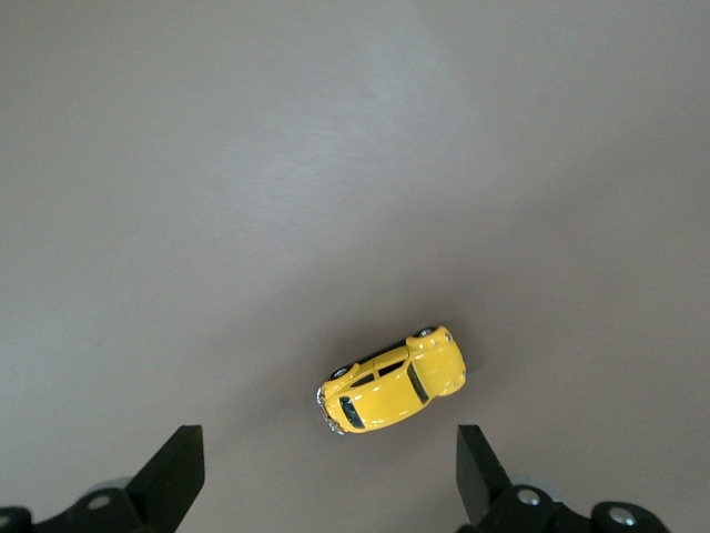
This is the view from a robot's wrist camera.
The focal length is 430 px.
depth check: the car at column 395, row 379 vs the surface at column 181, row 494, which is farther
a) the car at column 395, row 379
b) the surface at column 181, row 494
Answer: a) the car at column 395, row 379
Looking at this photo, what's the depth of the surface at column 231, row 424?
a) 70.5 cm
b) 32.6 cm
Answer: b) 32.6 cm
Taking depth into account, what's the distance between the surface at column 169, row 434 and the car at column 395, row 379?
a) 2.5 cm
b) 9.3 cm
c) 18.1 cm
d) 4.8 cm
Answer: c) 18.1 cm
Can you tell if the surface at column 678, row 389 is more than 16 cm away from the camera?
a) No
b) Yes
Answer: b) Yes
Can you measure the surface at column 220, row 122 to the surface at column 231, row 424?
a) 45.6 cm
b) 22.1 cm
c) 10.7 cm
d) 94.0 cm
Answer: b) 22.1 cm
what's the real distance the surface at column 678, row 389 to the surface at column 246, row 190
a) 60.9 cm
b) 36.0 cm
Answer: b) 36.0 cm
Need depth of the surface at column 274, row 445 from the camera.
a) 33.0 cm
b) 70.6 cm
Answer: a) 33.0 cm
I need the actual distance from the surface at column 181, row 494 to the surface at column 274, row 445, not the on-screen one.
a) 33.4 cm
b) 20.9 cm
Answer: b) 20.9 cm
